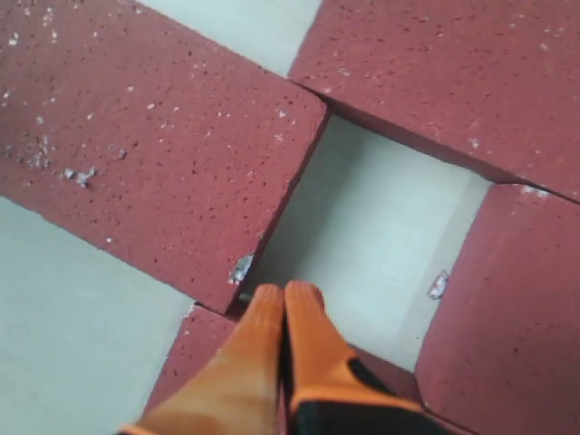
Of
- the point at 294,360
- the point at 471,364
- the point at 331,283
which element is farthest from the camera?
the point at 331,283

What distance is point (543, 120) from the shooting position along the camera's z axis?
8.43 inches

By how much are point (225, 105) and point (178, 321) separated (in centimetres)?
13.9

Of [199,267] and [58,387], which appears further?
[58,387]

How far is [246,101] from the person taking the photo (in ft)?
0.741

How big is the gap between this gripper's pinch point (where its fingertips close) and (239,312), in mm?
128

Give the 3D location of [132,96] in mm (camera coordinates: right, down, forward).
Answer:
(-80, -52, 230)

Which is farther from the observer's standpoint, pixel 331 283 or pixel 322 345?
pixel 331 283

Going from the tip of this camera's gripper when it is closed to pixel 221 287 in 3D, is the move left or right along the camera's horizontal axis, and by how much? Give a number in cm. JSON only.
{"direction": "left", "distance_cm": 3.4}

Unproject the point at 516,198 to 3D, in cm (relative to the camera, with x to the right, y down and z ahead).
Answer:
(11.0, 0.0, 21.8)

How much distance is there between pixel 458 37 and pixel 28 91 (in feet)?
0.717

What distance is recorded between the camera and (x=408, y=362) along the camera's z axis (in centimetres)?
26.6

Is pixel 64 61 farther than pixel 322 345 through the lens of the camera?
Yes

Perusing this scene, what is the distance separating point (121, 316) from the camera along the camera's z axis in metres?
0.282

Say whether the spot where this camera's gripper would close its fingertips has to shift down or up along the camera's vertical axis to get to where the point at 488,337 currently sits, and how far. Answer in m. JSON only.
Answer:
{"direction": "down", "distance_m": 0.035}

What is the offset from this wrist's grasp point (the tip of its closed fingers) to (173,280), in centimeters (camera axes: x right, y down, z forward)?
(-5.9, 1.1, 11.1)

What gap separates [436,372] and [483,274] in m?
0.053

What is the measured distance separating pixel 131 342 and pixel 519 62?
0.880ft

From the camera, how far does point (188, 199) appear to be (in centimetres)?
22.9

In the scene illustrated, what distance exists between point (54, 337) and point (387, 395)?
27.8 cm

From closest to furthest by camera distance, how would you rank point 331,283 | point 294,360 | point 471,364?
1. point 294,360
2. point 471,364
3. point 331,283

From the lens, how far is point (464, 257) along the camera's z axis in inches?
9.76

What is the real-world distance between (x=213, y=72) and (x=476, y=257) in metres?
0.165

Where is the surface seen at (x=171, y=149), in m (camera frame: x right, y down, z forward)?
(-0.060, -0.025, 0.229)

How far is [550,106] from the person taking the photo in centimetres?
21.4

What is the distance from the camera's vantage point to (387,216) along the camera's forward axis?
10.46 inches

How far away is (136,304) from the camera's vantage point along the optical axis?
28.1cm
